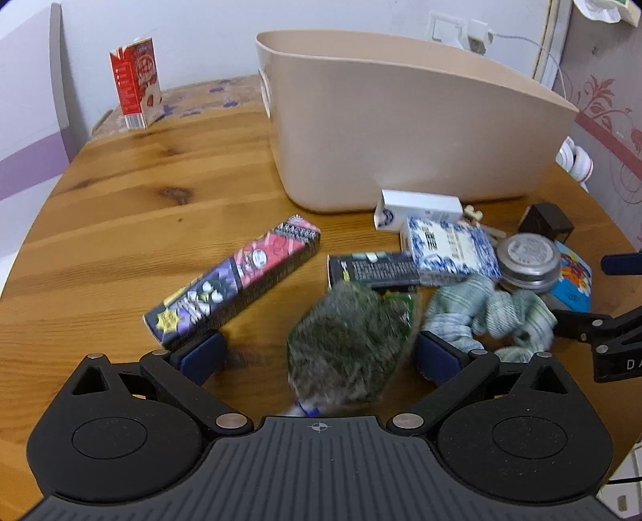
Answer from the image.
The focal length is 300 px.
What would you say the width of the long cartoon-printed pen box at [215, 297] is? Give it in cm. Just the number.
2.8
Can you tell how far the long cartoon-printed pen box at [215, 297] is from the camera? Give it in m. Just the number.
0.145
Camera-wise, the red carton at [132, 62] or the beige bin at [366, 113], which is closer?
beige bin
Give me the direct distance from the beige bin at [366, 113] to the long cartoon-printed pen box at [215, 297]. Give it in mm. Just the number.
128
